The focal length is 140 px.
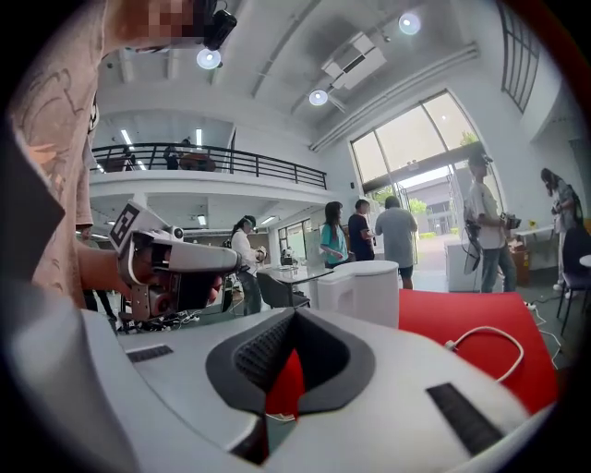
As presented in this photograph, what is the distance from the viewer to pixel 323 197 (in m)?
3.735

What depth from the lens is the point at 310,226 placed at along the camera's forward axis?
485.1 centimetres

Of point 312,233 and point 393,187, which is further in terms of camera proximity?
point 312,233

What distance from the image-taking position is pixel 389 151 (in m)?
2.833

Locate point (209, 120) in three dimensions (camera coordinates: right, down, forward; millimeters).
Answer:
(-2492, -3302, 2920)

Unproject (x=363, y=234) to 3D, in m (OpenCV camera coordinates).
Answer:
(0.920, -0.017, 1.787)

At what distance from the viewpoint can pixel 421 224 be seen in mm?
2560

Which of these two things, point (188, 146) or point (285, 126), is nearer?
point (188, 146)

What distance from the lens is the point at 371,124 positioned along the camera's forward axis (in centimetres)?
287.6

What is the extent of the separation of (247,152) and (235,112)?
55.54 inches

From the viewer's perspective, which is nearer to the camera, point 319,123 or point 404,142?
point 404,142

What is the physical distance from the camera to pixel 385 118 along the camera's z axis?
2.609 meters

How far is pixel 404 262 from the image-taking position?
1.438 metres

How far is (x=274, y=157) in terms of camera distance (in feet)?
10.932

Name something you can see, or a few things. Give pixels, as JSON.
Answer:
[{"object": "kettle", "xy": [367, 291]}]

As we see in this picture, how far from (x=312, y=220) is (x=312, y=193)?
132.2 cm

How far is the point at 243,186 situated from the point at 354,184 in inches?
108.92

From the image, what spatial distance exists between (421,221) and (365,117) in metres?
2.984
